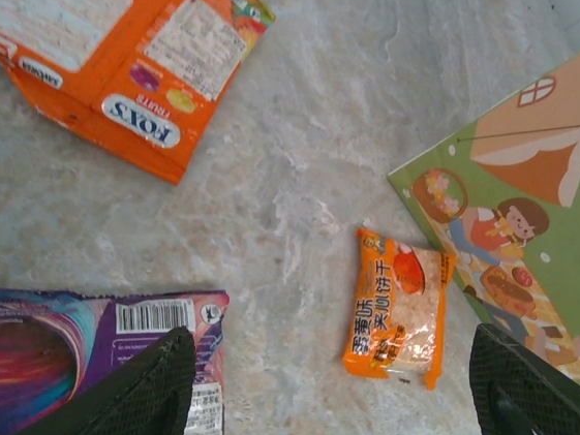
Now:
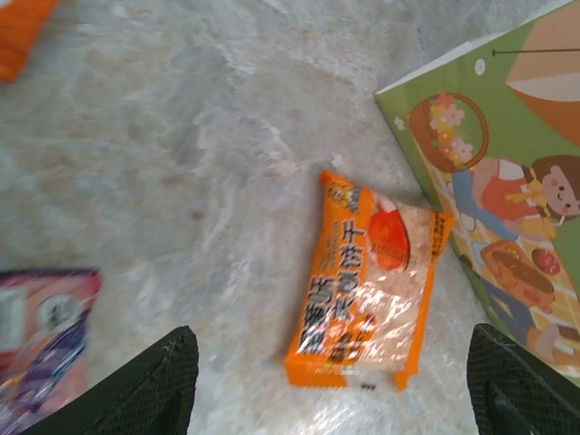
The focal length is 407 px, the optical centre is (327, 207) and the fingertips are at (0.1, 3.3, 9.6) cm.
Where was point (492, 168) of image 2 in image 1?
[473, 214]
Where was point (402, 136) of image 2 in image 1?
[409, 202]
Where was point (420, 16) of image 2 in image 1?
[416, 119]
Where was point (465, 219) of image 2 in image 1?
[464, 255]
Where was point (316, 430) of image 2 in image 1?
[368, 416]
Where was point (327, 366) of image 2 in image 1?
[373, 364]
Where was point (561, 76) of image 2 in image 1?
[500, 150]
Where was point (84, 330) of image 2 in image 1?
[221, 327]
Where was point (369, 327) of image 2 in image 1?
[400, 335]
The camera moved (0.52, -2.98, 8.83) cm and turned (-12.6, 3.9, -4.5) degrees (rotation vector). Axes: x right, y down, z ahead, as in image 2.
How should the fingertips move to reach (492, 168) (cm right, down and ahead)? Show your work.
In image 1: (473, 214)
Lens distortion: small
Without the rotation = (473, 214) rotated by (12.6, -3.9, 4.5) degrees = (447, 135)
Parallax in x = 447 - 492 = -45 px
Pixels from centre = 447 - 327 = 120 px
Depth = (focal length · move right - pixels from centre · move ahead) / parallax = (407 · 0.52 - 120 · 8.83) / (-45) = (211.64 - 1059.6) / (-45) = -847.96 / (-45) = 18.8 cm
Right of the camera = (x - centre x) · depth / focal length = (492 - 327) · 18.8 / 407 = 7.6 cm
Down from the camera = (y - centre y) · depth / focal length = (168 - 207) · 18.8 / 407 = -1.8 cm
From the fingertips = (right, down, depth) - fingertips = (7.6, -1.8, 18.8) - (0.1, 3.3, 9.6) = (7.5, -5.1, 9.2) cm
Between the fingers? no
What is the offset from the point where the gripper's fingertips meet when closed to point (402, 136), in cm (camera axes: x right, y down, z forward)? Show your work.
In image 1: (409, 202)
Lens distortion: small
Without the rotation = (409, 202) rotated by (12.6, -3.9, 4.5) degrees = (386, 117)
Parallax in y = 117 - 136 = -19 px
Pixels from centre = 117 - 207 = -90 px
Depth = (focal length · move down - pixels from centre · move ahead) / parallax = (407 · (-2.98) - (-90) · 8.83) / (-19) = (-1212.86 - (-794.7)) / (-19) = -418.16 / (-19) = 22.0 cm
Right of the camera = (x - centre x) · depth / focal length = (402 - 327) · 22.0 / 407 = 4.1 cm
Down from the camera = (y - centre y) · depth / focal length = (136 - 207) · 22.0 / 407 = -3.8 cm
From the fingertips = (right, down, depth) - fingertips = (4.1, -3.8, 22.0) - (0.1, 3.3, 9.6) = (4.0, -7.1, 12.4) cm
Between the fingers? no
